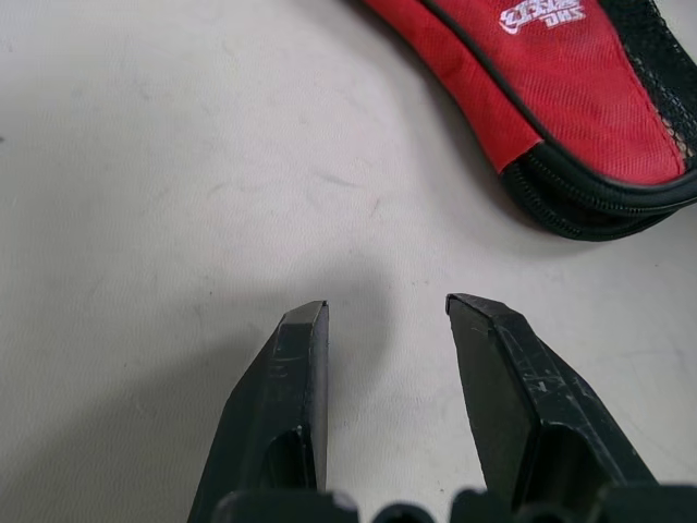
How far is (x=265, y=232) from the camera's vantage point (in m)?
0.123

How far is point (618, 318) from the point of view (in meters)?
0.149

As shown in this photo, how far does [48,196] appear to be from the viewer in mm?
109

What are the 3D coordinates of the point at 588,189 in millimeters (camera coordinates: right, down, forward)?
(76, -23, 134)

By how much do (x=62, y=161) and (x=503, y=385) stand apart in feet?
0.395

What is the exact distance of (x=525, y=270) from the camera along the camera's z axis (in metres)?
0.145

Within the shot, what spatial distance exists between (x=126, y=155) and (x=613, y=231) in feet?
0.512

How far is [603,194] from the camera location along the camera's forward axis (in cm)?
13.4

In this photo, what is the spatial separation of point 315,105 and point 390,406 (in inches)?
3.87

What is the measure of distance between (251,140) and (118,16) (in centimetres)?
5.9

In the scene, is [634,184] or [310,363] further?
[634,184]

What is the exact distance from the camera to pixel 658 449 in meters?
0.134

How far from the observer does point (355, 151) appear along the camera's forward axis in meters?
0.142

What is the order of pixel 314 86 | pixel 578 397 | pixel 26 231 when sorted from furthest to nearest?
pixel 314 86 → pixel 26 231 → pixel 578 397

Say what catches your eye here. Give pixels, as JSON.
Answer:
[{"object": "red mesh panel", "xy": [566, 98]}]

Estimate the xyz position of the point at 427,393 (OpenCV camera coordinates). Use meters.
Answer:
(0.022, 0.036, 0.118)

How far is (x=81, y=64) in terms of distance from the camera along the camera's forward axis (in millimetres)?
125

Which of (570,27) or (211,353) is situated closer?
(211,353)
